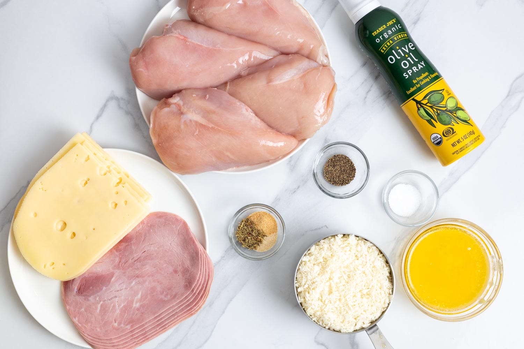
**the small glass bowl near (490, 284), width
[cm]**
10.5 cm

**Range to the green bottle label? [cm]**
52.0 cm

**Check the length of the chicken breast fillet near (192, 59). [cm]**
14.2 cm

